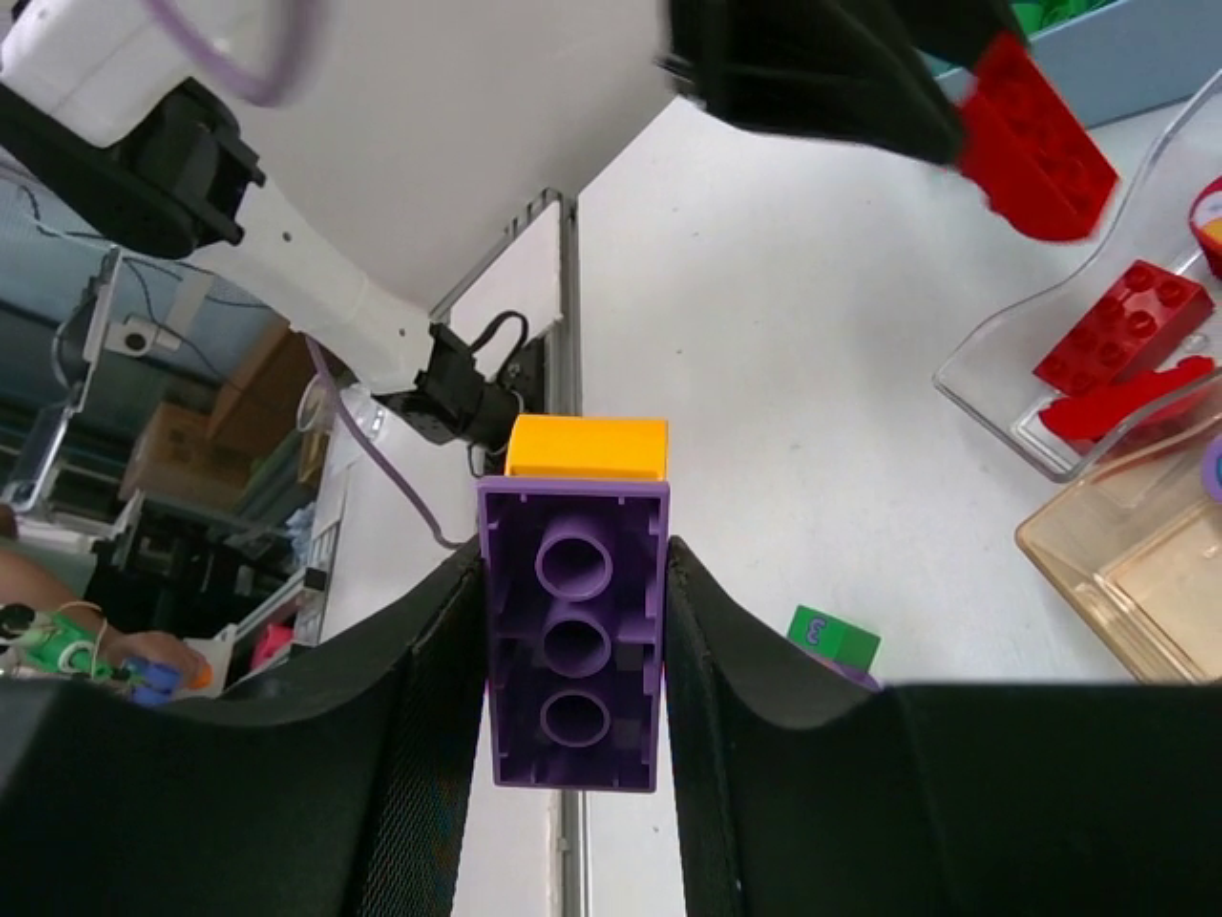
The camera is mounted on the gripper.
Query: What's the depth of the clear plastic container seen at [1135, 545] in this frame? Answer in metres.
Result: 0.307 metres
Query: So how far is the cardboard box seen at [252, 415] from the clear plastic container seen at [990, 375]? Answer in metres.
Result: 4.219 metres
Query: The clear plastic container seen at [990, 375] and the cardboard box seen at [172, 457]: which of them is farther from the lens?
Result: the cardboard box
